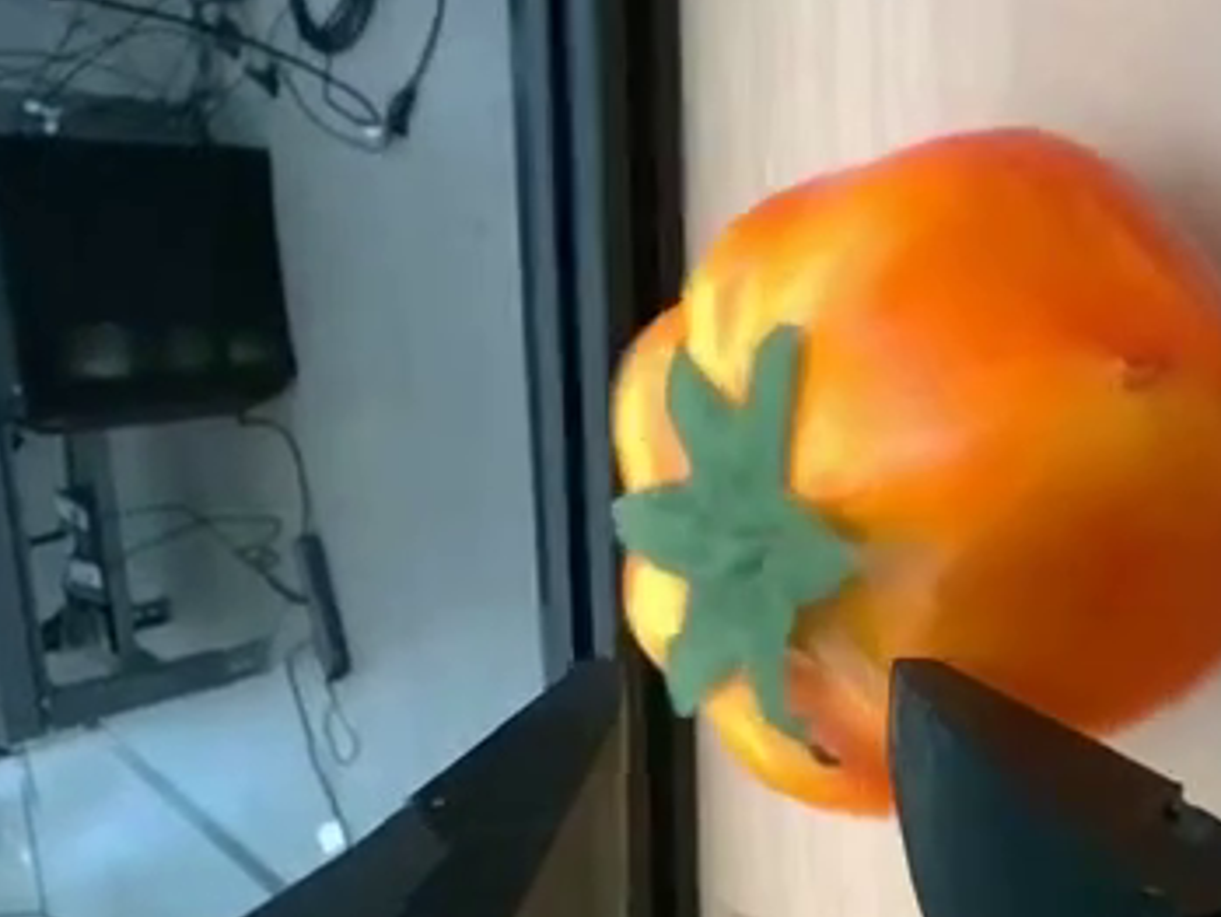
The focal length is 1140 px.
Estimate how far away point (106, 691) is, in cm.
235.4
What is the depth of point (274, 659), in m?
2.472
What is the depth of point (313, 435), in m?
2.151
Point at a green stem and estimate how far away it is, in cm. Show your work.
Position in the image: (743, 537)
Opposite edges: (695, 367), (778, 728)
Apparent span = sqrt((778 - 695)^2 + (728 - 367)^2) = 370 px
True span: about 3.9 cm
Distance = focal length * true span / apparent span = 1140 * 3.9 / 370 = 12.0 cm
